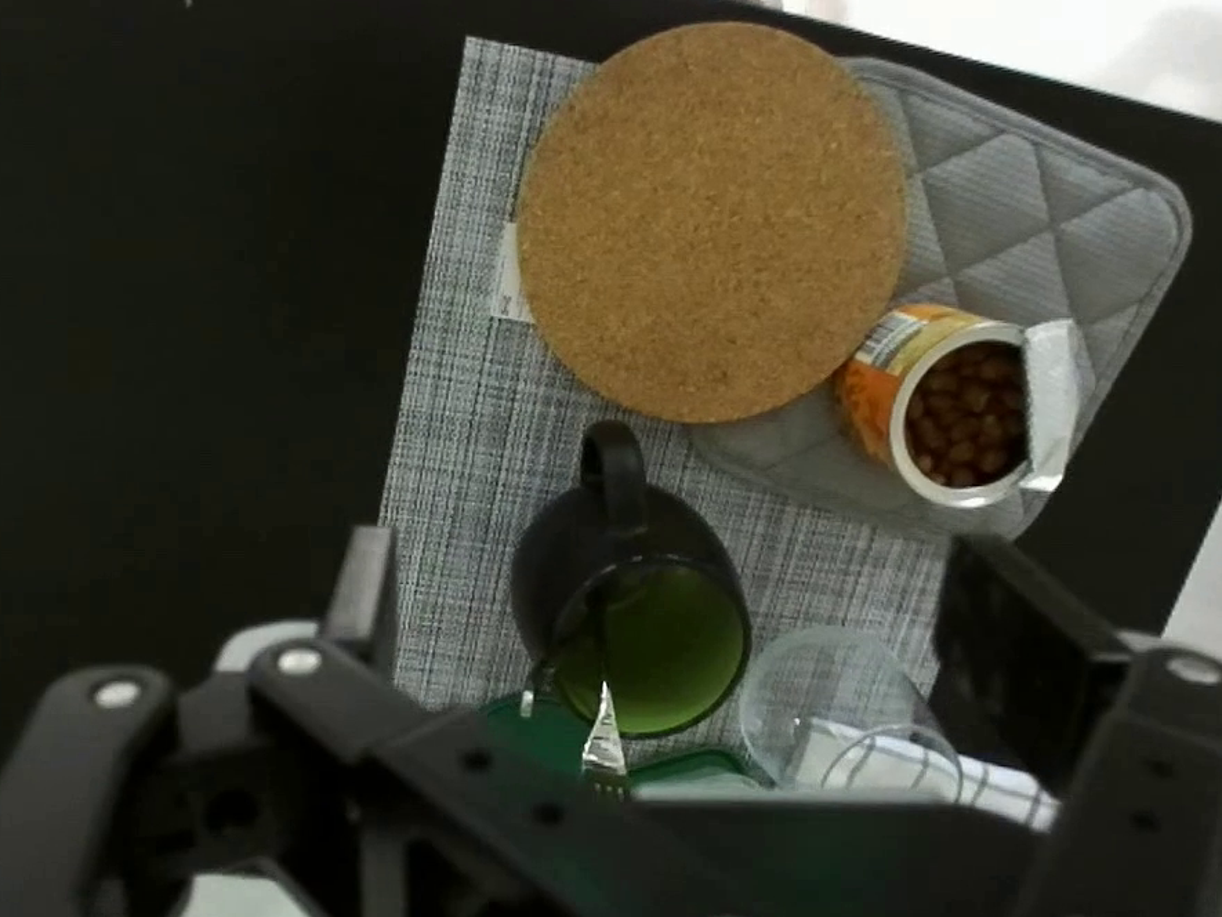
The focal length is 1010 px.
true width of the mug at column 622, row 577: 98 millimeters
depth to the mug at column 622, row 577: 422 millimeters
